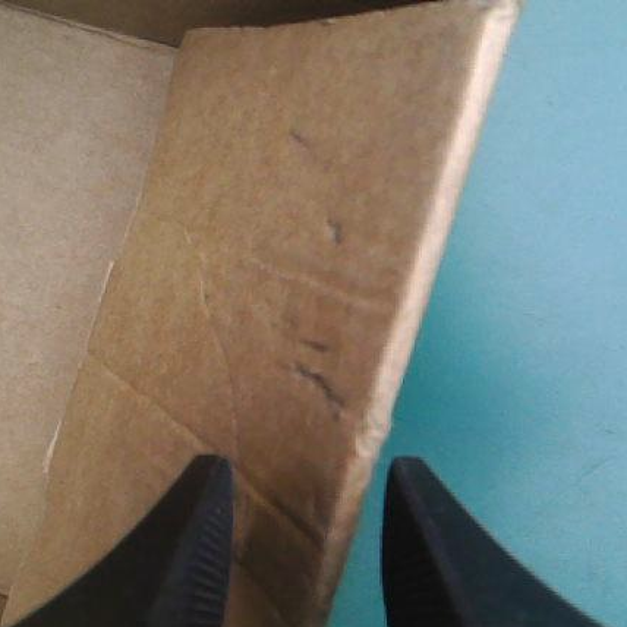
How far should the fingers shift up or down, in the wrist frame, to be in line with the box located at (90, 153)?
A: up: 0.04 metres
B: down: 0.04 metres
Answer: A
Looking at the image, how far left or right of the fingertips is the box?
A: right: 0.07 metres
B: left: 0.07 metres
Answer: B
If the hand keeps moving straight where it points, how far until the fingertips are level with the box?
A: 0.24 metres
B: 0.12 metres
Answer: B
